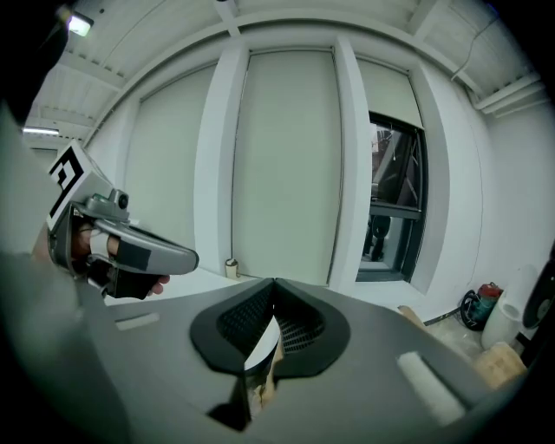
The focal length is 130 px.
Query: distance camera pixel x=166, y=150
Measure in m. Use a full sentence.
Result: Measured from the camera, pixel x=166, y=150 is 1.008 meters away.
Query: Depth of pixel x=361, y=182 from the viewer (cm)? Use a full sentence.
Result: The distance from the camera to pixel x=361, y=182 is 62.9 centimeters.
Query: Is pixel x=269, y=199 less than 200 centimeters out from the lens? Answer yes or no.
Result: Yes.
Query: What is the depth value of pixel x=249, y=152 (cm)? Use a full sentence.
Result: From where the picture was taken, pixel x=249, y=152 is about 90.9 centimeters away.
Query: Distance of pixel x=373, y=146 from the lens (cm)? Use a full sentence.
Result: From the viewpoint of this photo, pixel x=373, y=146 is 94.6 centimeters away.
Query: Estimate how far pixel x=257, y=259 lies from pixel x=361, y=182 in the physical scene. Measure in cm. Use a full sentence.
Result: Pixel x=361, y=182 and pixel x=257, y=259 sit about 88.4 centimeters from each other.
